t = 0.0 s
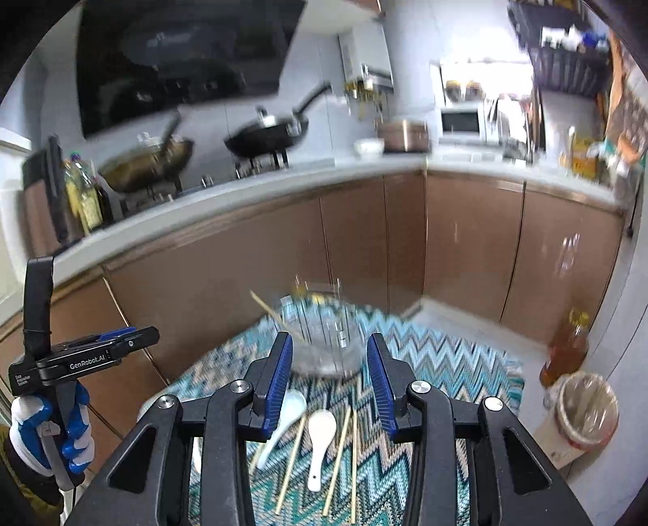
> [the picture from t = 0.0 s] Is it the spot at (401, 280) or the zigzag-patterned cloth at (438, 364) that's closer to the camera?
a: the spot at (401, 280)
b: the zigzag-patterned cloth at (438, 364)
b
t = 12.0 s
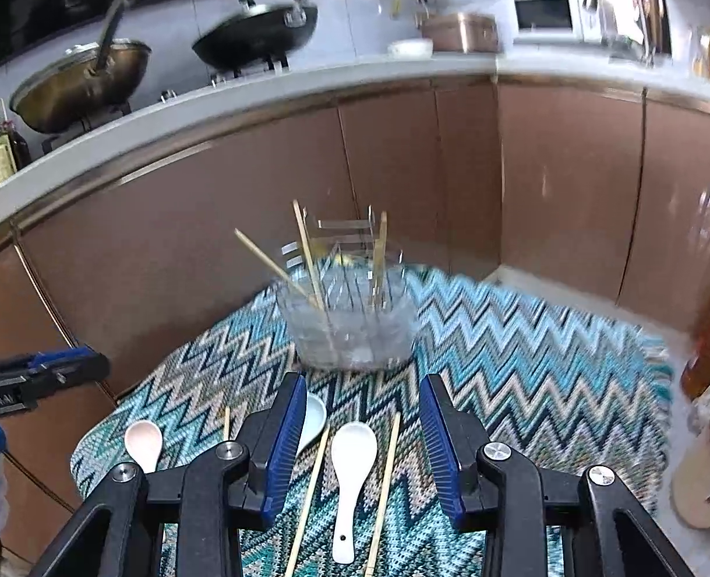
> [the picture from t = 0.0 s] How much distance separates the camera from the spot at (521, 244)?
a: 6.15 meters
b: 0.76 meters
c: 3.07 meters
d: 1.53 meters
b
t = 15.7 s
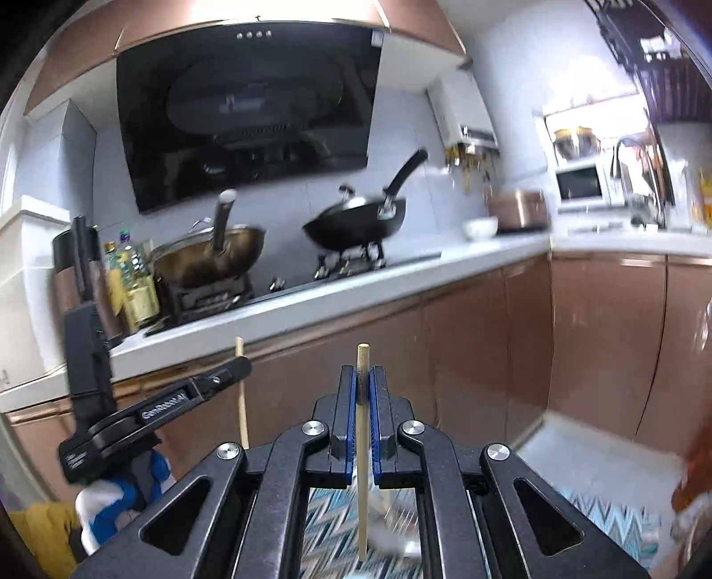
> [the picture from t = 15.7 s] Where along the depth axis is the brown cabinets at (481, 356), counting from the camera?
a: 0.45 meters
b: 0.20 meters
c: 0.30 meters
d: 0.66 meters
d
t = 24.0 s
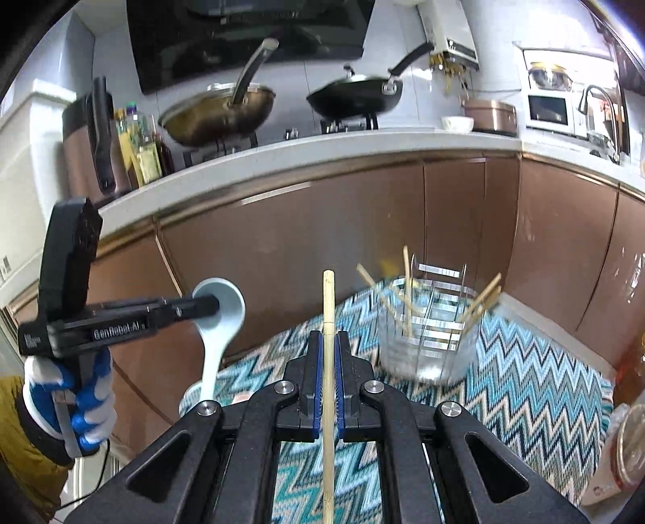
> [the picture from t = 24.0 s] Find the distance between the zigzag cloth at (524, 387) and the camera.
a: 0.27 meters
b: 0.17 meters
a
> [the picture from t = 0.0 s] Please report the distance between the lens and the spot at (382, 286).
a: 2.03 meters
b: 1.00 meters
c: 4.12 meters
b
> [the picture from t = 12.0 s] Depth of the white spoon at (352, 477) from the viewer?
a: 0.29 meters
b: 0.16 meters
a
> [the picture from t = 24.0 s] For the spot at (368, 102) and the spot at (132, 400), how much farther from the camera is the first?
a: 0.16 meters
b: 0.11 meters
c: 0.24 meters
a
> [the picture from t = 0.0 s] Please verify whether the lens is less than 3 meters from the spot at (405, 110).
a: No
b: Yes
b
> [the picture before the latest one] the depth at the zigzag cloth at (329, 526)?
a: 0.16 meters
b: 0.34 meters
b
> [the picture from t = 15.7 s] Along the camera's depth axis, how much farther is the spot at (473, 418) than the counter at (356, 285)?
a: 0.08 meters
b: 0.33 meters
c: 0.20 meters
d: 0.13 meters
c
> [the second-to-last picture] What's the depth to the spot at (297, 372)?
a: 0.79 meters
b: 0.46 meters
b
